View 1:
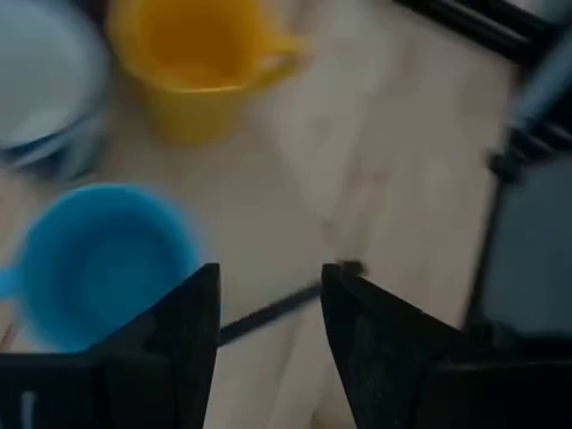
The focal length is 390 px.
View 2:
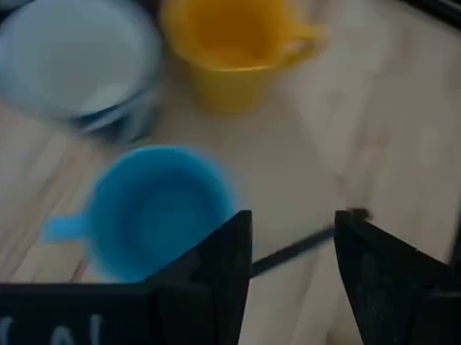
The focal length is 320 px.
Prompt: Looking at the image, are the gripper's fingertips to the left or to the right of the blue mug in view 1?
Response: right

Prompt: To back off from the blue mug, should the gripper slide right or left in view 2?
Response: right

